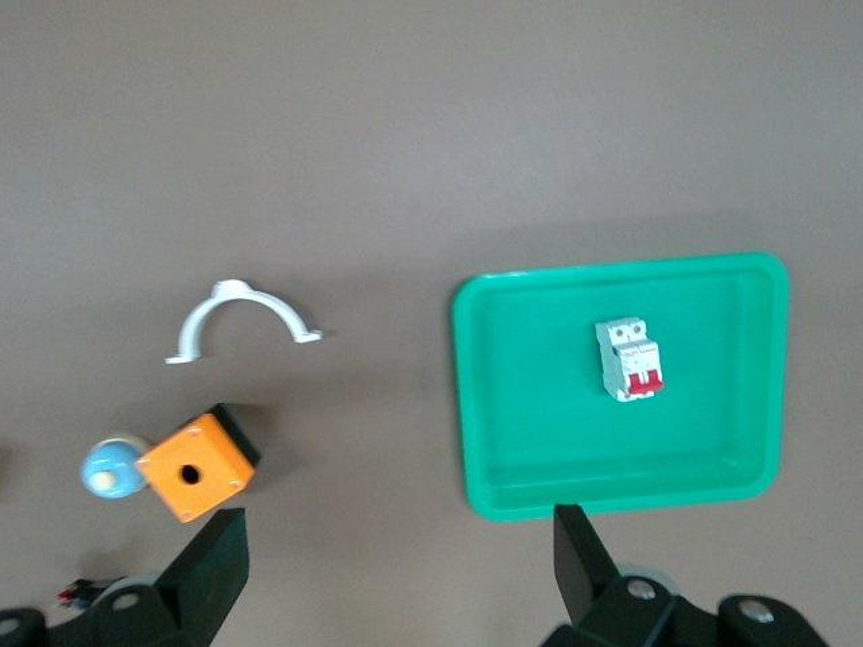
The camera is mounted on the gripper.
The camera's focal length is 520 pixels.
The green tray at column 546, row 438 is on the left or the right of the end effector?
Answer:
Going by the photo, right.
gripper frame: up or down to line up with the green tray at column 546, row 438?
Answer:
You'd move down.
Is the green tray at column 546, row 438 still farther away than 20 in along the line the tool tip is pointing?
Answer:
No
